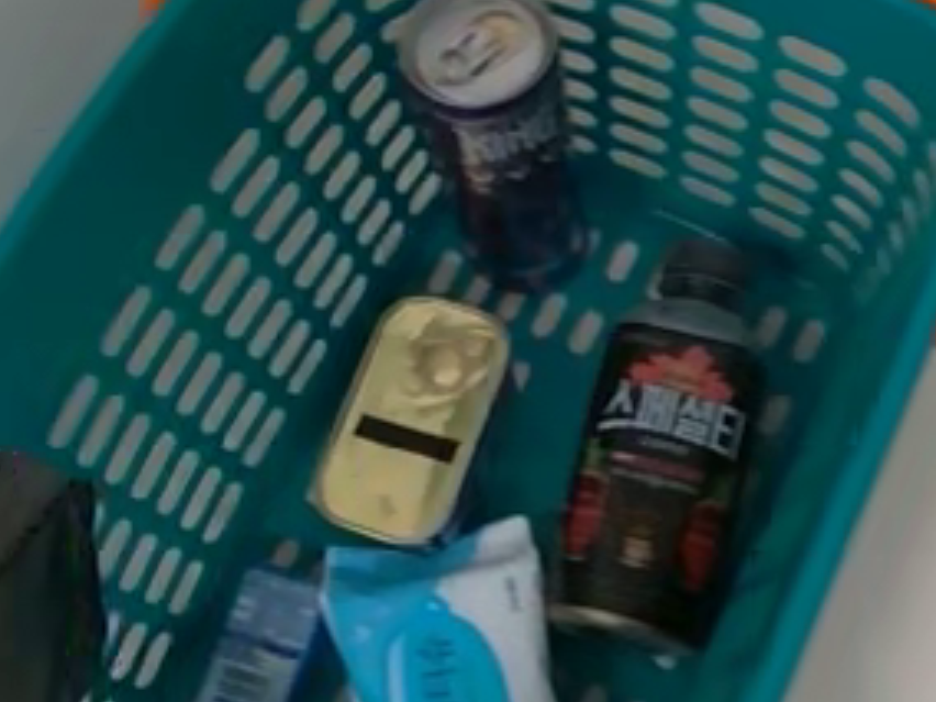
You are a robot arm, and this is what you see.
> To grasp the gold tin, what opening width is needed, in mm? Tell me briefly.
Around 56mm, I'd say.
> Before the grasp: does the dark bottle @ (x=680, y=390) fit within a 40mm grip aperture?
No
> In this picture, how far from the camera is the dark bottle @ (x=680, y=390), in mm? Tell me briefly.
Its depth is about 489mm.
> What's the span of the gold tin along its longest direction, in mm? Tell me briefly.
It comes to about 98mm.
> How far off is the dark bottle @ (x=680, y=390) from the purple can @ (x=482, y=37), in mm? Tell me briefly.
Estimated: 148mm.
